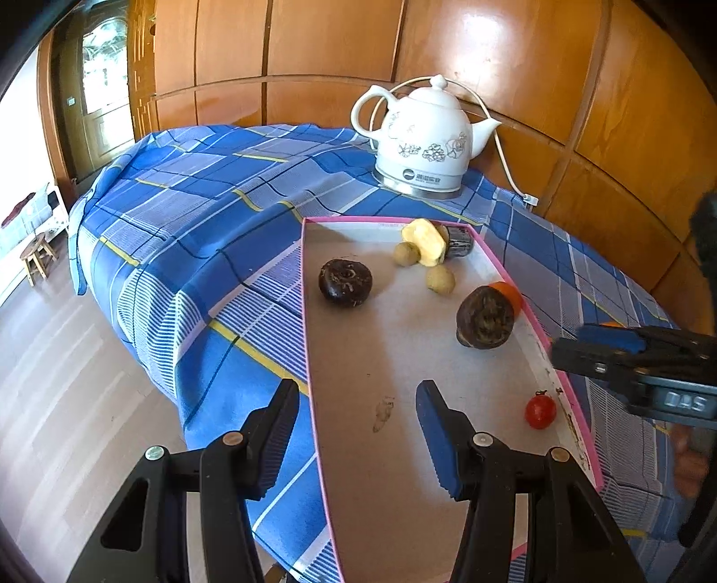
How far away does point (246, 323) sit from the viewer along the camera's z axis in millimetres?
204

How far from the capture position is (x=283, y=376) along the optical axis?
0.587 feet

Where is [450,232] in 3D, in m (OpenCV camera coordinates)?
(0.096, -0.081, 0.261)

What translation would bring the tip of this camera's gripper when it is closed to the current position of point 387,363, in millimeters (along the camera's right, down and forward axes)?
(23, 2, 64)

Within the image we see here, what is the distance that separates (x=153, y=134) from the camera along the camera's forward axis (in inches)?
18.84

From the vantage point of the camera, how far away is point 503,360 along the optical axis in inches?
8.09

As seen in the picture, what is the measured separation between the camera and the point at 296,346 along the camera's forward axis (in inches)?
7.71

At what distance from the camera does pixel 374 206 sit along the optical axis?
344 millimetres

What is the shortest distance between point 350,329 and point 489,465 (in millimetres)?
157

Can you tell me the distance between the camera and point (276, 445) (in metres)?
0.082

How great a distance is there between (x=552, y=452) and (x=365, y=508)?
0.367 ft

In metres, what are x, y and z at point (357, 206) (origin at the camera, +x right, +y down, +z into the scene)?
(0.002, -0.139, 0.343)

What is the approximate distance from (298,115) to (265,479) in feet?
2.587

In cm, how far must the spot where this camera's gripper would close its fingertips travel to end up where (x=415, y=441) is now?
6.7

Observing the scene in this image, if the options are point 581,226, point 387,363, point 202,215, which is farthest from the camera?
point 581,226

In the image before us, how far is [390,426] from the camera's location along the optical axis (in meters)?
0.164

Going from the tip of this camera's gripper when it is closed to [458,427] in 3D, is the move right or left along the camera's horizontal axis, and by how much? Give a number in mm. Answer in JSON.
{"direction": "right", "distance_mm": 34}

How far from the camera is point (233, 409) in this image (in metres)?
0.168

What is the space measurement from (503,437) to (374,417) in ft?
0.318

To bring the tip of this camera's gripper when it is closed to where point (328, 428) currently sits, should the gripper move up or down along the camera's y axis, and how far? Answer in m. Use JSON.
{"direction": "down", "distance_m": 0.037}

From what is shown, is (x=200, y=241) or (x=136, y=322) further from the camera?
(x=200, y=241)

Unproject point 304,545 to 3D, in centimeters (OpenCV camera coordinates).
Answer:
(-3.2, 14.3, 12.2)

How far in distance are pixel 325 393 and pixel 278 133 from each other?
2.193 feet

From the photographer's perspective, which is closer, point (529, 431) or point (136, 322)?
point (529, 431)

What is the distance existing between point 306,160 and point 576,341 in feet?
1.434

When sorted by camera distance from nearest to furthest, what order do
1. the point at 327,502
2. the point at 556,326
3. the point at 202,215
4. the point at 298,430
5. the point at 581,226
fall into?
the point at 327,502 → the point at 298,430 → the point at 556,326 → the point at 202,215 → the point at 581,226
